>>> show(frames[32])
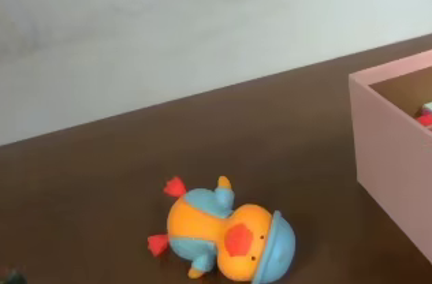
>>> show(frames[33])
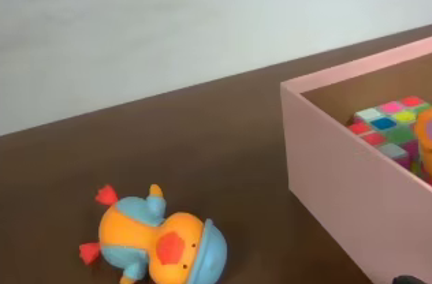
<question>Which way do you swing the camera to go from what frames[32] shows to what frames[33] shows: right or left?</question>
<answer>right</answer>
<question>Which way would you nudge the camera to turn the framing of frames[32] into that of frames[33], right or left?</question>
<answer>right</answer>
